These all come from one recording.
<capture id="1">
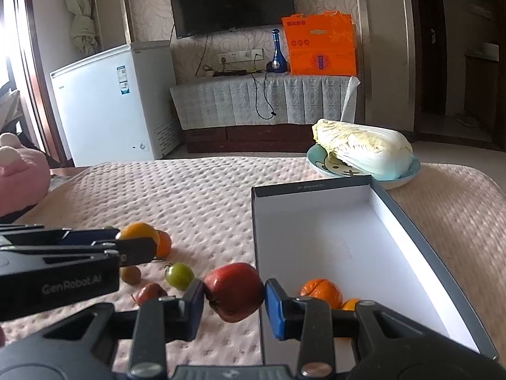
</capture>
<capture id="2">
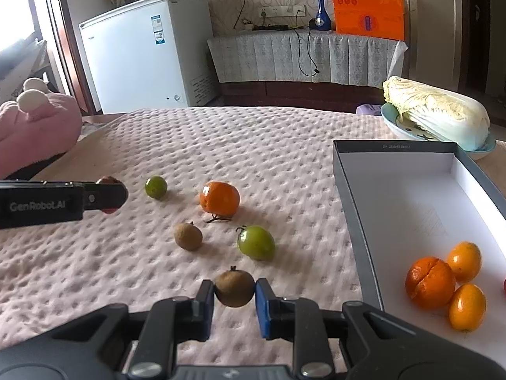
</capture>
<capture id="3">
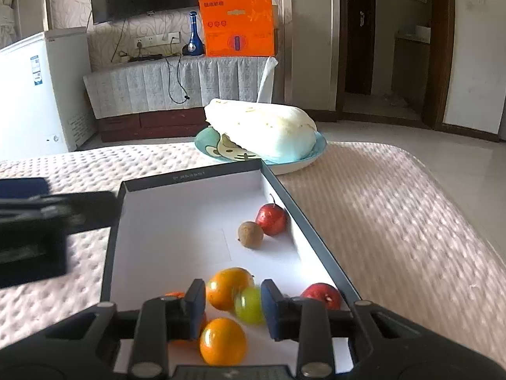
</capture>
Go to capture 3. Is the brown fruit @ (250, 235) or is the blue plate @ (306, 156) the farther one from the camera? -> Farther: the blue plate
